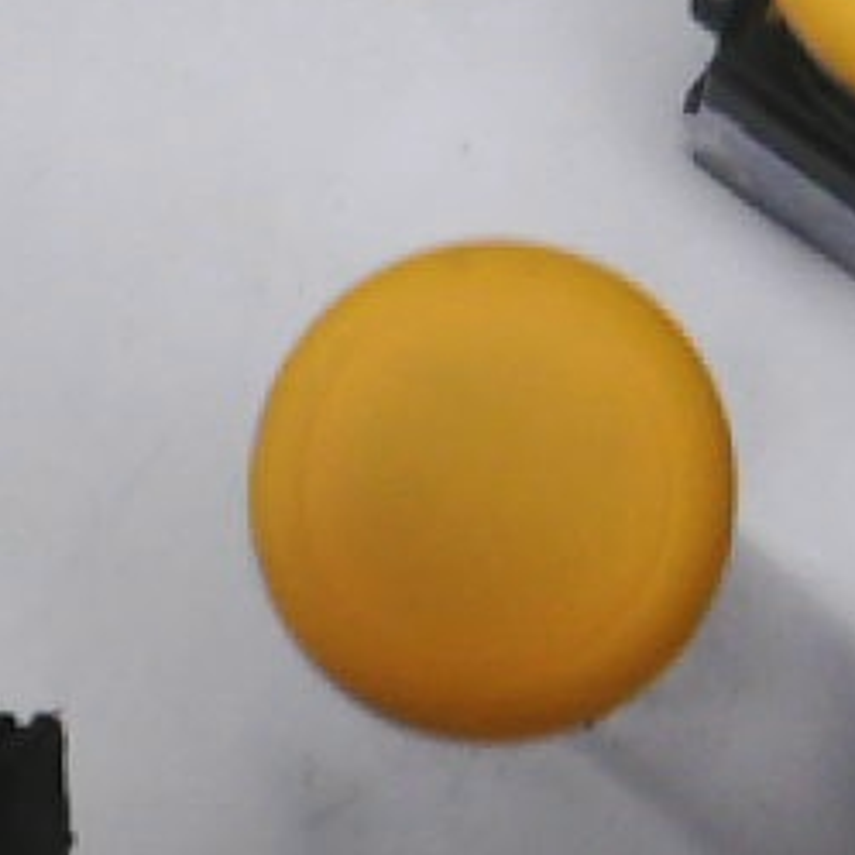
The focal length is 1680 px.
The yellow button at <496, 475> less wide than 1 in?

no

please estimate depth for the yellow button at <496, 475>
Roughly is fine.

13 cm

